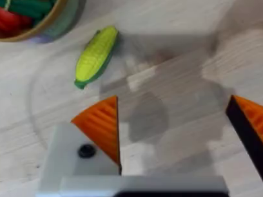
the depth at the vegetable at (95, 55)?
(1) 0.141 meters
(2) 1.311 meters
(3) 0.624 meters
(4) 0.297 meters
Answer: (4)
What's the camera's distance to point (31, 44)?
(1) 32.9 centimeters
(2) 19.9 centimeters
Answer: (1)
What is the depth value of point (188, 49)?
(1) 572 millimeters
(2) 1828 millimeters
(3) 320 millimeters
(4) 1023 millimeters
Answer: (3)
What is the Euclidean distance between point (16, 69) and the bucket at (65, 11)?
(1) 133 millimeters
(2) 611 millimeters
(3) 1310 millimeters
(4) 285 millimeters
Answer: (1)
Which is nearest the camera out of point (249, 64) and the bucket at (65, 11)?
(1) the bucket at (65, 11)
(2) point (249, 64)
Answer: (1)
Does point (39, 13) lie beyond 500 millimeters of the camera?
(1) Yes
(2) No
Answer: (2)
